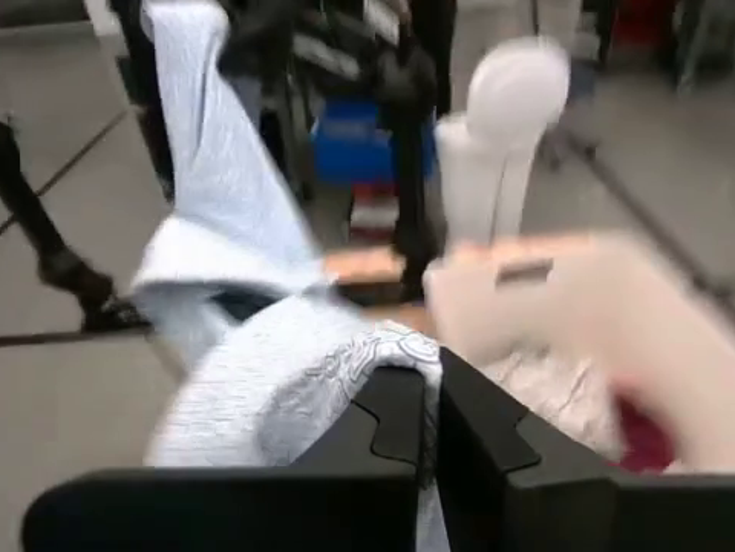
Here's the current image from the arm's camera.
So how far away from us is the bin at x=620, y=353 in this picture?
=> 0.71 meters
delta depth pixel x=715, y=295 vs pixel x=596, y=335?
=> 1.33 meters
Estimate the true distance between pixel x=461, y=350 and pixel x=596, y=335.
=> 0.20 meters
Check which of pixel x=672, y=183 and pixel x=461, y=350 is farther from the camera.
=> pixel x=672, y=183
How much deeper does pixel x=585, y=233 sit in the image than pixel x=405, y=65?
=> 1.81 meters
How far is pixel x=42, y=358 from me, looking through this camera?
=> 2.02 meters
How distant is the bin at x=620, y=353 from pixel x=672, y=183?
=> 2.60 meters
